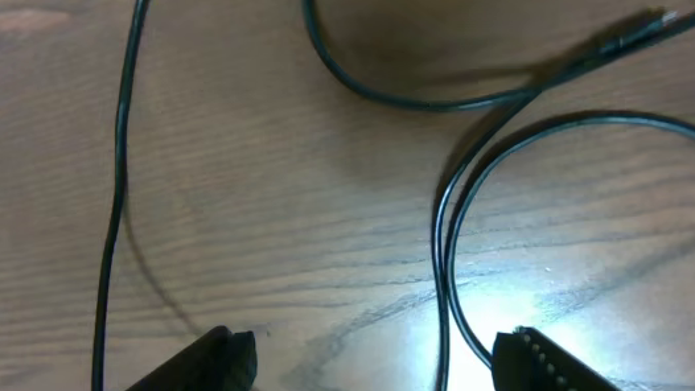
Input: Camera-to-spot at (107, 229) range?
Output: 24.4 centimeters
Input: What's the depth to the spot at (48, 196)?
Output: 24.9 centimeters
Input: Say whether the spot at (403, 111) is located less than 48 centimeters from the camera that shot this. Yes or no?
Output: Yes
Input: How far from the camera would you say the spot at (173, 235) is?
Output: 23.5 centimeters
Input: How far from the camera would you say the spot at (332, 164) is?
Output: 21.3 centimeters
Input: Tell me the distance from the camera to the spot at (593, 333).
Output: 19.4 centimeters
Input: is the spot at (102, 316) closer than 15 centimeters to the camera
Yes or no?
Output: No
